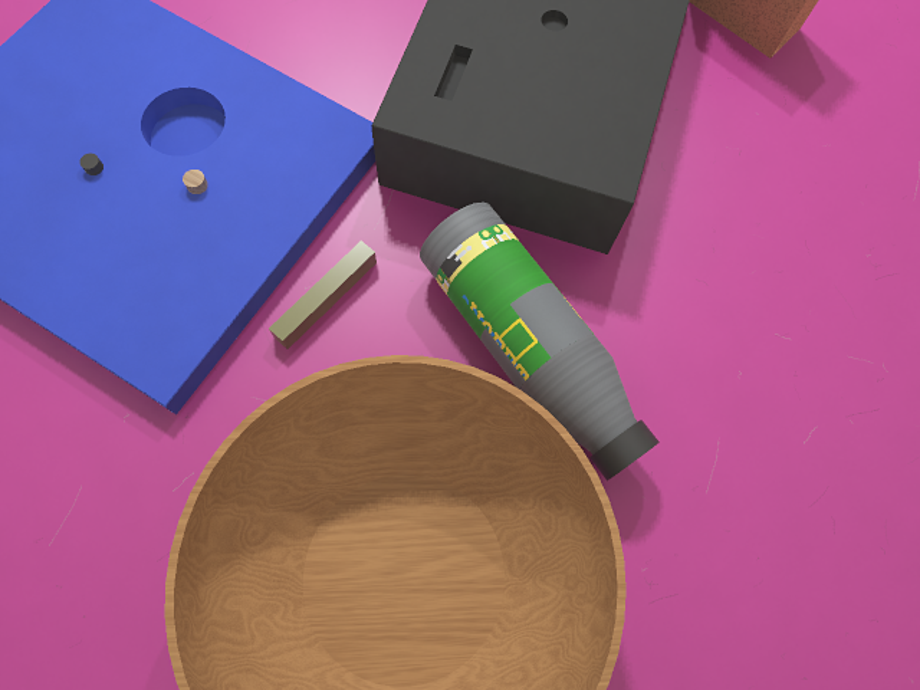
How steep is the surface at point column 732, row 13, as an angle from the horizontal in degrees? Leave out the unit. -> 90
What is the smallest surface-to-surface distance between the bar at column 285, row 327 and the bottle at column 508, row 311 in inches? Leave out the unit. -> 1.0
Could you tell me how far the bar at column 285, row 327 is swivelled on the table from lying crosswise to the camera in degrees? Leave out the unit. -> 49
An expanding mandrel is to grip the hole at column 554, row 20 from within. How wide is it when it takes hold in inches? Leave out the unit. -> 0.6
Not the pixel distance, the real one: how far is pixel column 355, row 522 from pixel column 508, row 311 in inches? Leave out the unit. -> 4.8
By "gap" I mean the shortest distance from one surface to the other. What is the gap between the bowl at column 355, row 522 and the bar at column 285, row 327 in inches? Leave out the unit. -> 2.0
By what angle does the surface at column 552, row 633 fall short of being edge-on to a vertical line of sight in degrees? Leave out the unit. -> 42
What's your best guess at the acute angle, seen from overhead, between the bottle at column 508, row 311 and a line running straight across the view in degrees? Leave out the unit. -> 55
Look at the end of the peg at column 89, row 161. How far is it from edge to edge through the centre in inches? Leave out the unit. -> 0.4
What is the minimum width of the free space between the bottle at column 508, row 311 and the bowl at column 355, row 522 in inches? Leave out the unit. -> 0.6
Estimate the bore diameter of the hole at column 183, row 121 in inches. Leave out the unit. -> 1.8
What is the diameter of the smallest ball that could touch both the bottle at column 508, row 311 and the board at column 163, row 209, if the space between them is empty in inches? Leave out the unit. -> 2.4
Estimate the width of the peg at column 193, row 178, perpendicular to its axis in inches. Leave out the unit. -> 0.4
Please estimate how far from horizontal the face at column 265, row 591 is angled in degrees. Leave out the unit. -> 41
